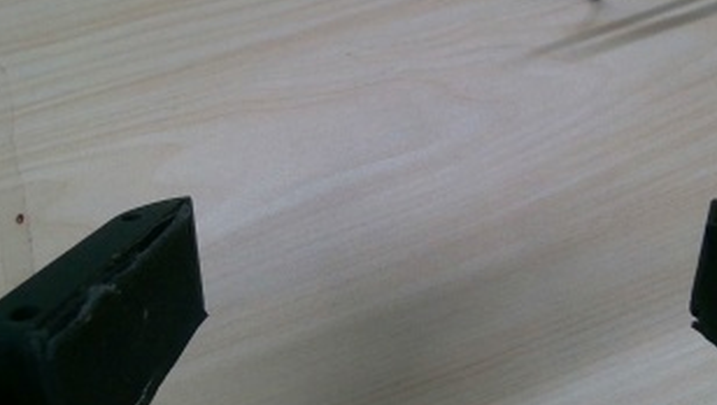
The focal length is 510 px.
In this image, the depth of the point at (380, 31) is roughly 19.1 centimeters.
From the viewpoint of this photo, the point at (352, 329) is 15.8 centimeters away.
From where the picture was taken, the point at (666, 80) is about 17.5 centimeters away.
The distance between the lens and the point at (259, 394) is 15.5 centimeters.
From the lens, the point at (19, 61) is about 19.8 centimeters away.
